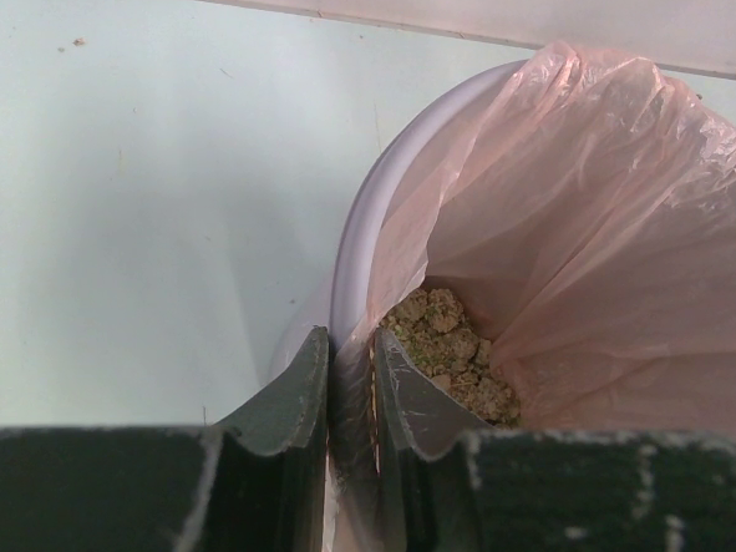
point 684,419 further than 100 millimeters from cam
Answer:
yes
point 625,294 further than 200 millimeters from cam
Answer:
yes
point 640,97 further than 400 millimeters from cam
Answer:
no
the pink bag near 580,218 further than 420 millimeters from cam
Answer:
no
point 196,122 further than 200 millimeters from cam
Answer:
yes
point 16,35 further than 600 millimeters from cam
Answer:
no
